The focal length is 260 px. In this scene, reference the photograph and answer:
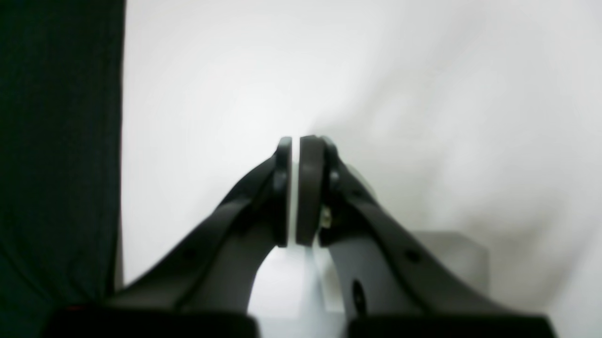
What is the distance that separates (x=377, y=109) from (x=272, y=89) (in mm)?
61

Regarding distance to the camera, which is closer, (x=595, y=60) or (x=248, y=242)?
(x=248, y=242)

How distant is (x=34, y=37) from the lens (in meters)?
0.17

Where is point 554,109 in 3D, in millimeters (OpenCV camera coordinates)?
(125, -32, 126)

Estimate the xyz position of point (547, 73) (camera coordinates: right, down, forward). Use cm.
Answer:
(12.2, -5.0, 12.7)

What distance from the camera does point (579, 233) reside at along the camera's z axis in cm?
12.5

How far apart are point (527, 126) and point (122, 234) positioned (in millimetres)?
242

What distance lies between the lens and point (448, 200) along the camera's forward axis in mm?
134

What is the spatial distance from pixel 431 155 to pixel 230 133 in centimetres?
11.3

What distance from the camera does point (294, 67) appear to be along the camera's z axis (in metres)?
0.15

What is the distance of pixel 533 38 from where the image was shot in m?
0.13

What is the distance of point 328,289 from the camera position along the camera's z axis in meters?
0.14

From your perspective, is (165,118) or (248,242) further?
(165,118)

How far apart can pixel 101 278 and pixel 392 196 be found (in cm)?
18.7

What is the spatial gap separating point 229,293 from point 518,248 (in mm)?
143

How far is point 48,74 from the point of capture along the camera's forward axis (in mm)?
169

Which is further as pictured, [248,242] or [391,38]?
[391,38]

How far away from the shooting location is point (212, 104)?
0.505 feet

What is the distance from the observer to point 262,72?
149 mm

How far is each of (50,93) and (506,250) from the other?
29.3 cm

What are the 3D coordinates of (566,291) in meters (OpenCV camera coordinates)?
(0.131, 0.061, 0.126)
